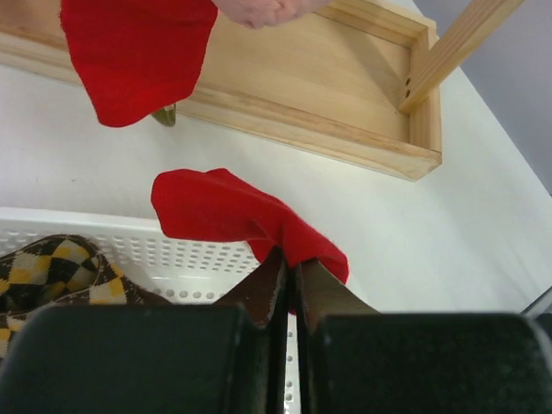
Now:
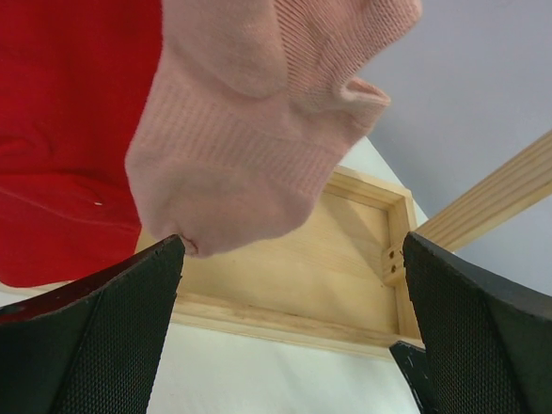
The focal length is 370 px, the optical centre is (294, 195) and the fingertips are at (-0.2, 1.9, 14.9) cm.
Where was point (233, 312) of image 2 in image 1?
[239, 99]
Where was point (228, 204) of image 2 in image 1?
out of view
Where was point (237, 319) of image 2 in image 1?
[242, 106]
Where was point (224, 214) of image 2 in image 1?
out of view
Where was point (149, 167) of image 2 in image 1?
out of view
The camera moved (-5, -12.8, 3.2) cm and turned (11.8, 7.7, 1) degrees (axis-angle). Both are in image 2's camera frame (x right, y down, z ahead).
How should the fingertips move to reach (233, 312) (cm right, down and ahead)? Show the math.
In image 1: (239, 99)
Lens distortion: small
With the camera's turn undone = (239, 99) rotated by (-11.8, -7.7, -1) degrees = (188, 177)
Shift in y = 177 - 312 = -135 px
Pixels from centre = 177 - 195 = -18 px
Depth = (focal length · move down - pixels from centre · move ahead) / shift = (370 · (-12.8) - (-18) · 3.2) / (-135) = (-4736 - (-57.6)) / (-135) = -4678.4 / (-135) = 34.7 cm
Right of the camera = (x - centre x) · depth / focal length = (233 - 294) · 34.7 / 370 = -5.7 cm
Down from the camera = (y - centre y) · depth / focal length = (312 - 195) · 34.7 / 370 = 11.0 cm
Offset = (right, down, depth) - fingertips = (-5.7, 11.0, 34.7) - (-0.2, 1.9, 14.9) = (-5.5, 9.1, 19.8) cm
Is that point where the fingertips would close? no
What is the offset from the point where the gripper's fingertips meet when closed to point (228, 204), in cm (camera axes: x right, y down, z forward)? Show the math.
In image 1: out of view, so can't triangulate
Depth ≈ 14.6 cm
Right of the camera = (x - centre x) · depth / focal length = (228 - 294) · 14.6 / 370 = -2.6 cm
Down from the camera = (y - centre y) · depth / focal length = (204 - 195) · 14.6 / 370 = 0.4 cm
Offset = (right, down, depth) - fingertips = (-2.6, 0.4, 14.6) - (-0.2, 1.9, 14.9) = (-2.4, -1.5, -0.3) cm
Is that point where the fingertips would close? maybe
